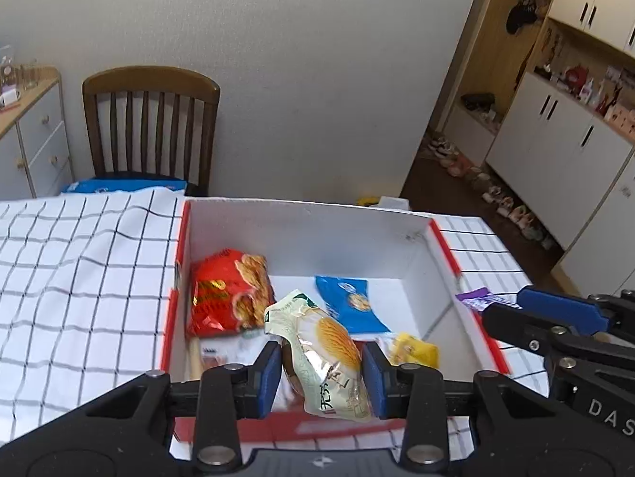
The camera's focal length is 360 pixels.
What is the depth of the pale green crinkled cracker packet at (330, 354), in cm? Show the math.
Physical size ≈ 2.9 cm
Edge pixels: (294, 373), (353, 343)
Size in the image = √((353 − 294)² + (373 − 343)²) = 66 px
Depth = focal length × physical size ÷ size in the image = 360 × 2.9 ÷ 66 = 15.8 cm
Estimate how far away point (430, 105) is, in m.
1.196
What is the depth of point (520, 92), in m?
2.022
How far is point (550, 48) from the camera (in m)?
1.800
